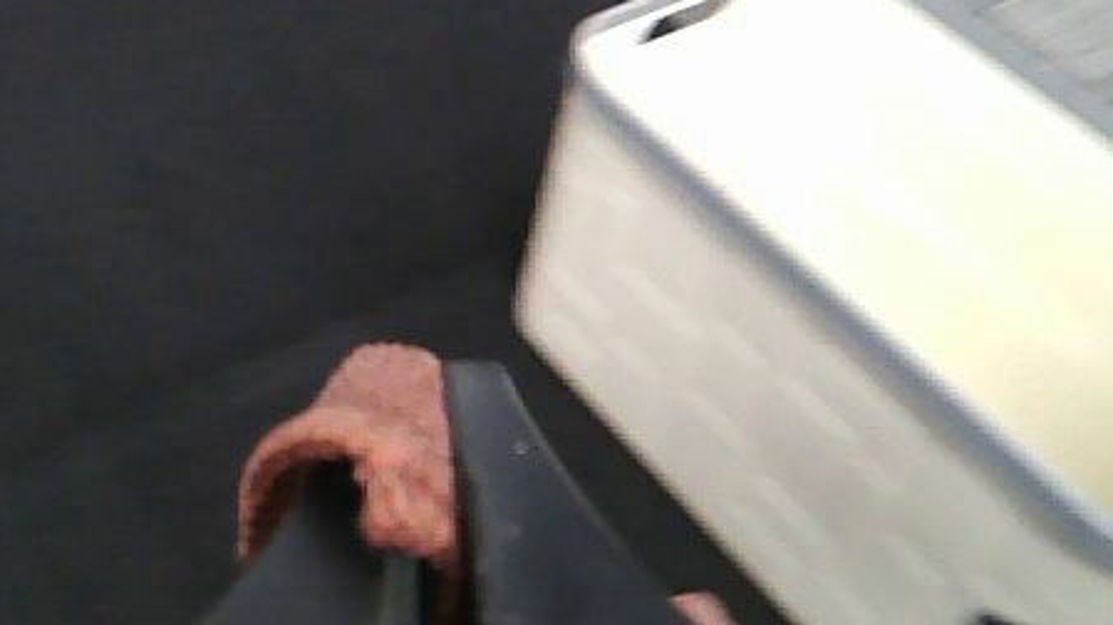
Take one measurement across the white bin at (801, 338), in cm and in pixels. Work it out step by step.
Physical size ≈ 31.3 cm
Edges: (685, 505), (1109, 113)
Size in the image = √((1109 − 685)² + (505 − 113)²) = 577 px
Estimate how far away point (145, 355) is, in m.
0.675
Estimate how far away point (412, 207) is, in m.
0.793
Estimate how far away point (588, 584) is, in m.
0.079
